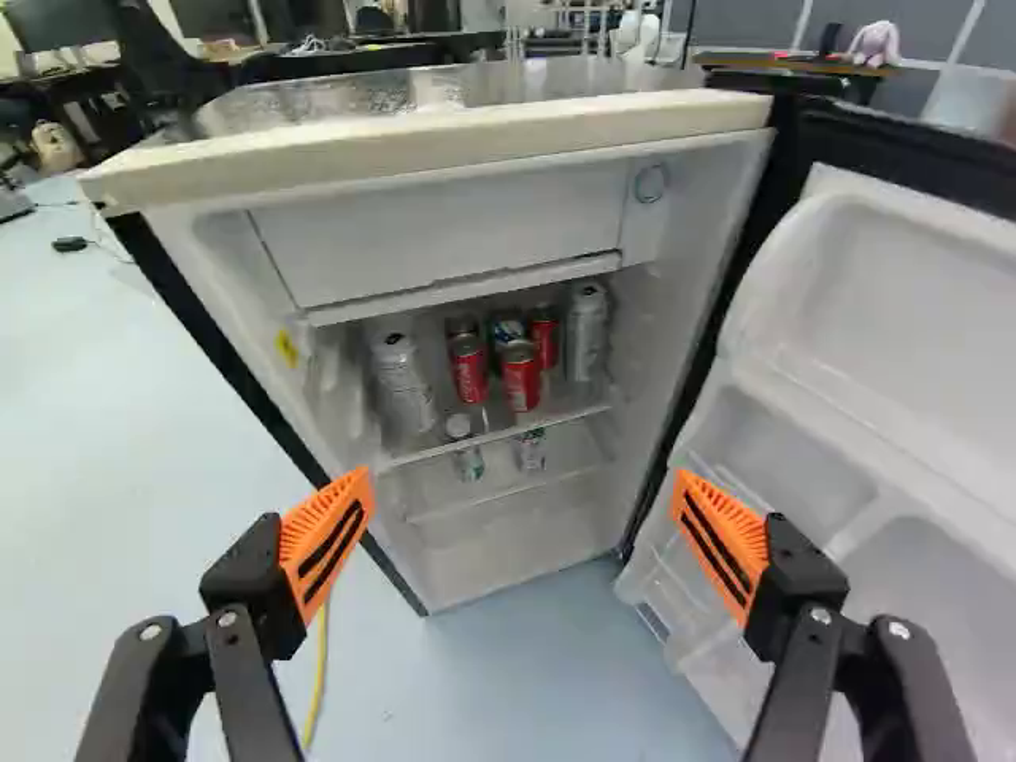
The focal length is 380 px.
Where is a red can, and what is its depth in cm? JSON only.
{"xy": [519, 365], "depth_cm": 53.5}
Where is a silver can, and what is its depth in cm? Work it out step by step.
Pixel: (588, 302)
Endpoints: (567, 330), (605, 332)
Size in pixels = sqrt((605 - 567)**2 + (332 - 330)**2) = 38 px
Actual size ~ 5.8 cm
Distance from the camera = focal length * actual size / size in pixels = 380 * 5.8 / 38 = 58.0 cm
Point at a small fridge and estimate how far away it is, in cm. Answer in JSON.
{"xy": [799, 262], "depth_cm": 27.6}
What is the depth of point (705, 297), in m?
0.381
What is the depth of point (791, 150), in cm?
27.2
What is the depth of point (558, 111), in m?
0.239
